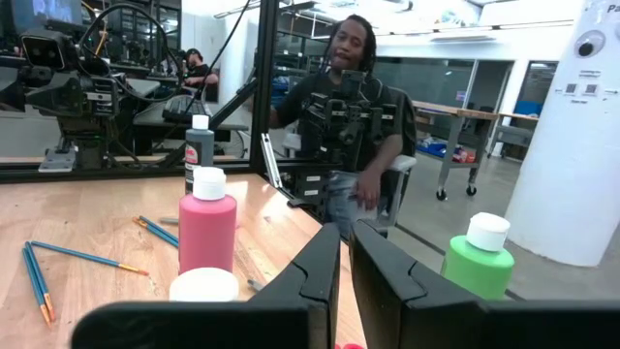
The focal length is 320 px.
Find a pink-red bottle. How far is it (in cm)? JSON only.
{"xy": [207, 207], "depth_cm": 26.2}
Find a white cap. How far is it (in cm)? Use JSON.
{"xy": [487, 232], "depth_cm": 24.2}
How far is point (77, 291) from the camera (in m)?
0.34
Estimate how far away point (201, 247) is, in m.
0.27
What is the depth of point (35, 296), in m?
0.32
